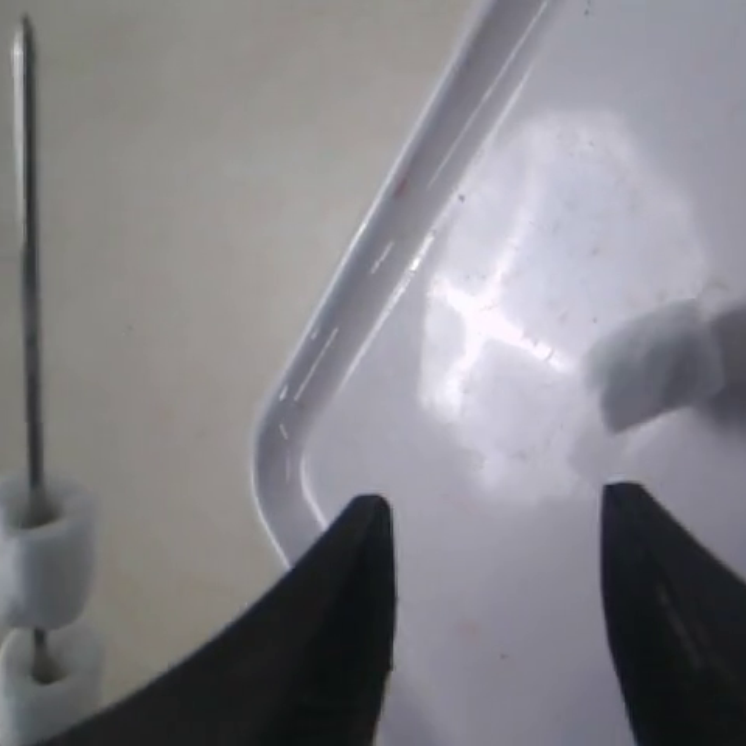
For the metal skewer at 22,53 to be deleted by the crop, which half of the frame should be trimmed off, right or left?
Left

Measured horizontally, which side edge of the photo is a shorter distance from the metal skewer at 22,53: left or right?
Left

